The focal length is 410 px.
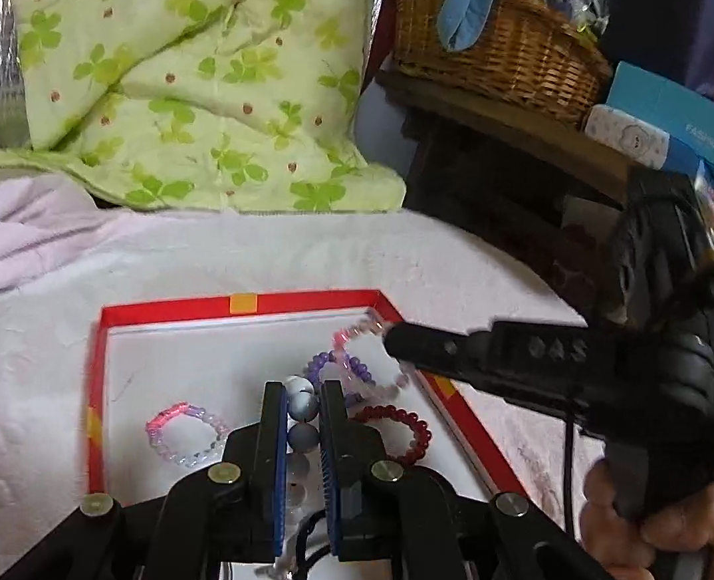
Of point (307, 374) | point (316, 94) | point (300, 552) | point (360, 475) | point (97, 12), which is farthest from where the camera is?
point (316, 94)

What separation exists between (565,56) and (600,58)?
0.091 metres

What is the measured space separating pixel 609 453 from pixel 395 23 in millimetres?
959

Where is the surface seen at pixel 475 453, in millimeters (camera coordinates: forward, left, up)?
(289, -95, -124)

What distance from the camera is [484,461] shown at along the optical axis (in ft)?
0.923

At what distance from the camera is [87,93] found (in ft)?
1.846

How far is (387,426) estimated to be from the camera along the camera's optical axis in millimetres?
301

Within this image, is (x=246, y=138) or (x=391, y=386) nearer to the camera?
(x=391, y=386)

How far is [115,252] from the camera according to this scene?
428 mm

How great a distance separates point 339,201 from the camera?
0.668 meters

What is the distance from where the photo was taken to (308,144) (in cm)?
77.1

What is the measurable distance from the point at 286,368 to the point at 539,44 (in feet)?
2.271

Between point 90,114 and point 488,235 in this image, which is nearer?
point 90,114

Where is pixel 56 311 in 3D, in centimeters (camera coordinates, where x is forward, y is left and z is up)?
(31.9, 29.0, -2.2)

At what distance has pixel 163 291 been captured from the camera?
387mm

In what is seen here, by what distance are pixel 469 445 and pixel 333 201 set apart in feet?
1.538

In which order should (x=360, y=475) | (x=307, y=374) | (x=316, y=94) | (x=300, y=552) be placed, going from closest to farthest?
(x=360, y=475)
(x=300, y=552)
(x=307, y=374)
(x=316, y=94)

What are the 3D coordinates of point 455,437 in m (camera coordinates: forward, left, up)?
(0.309, -0.082, -0.117)

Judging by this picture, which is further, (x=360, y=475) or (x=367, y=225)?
(x=367, y=225)

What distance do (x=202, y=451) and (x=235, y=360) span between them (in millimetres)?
93

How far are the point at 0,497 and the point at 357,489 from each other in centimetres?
25.1

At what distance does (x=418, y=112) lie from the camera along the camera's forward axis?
105.1 centimetres

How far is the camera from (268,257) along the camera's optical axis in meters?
0.493
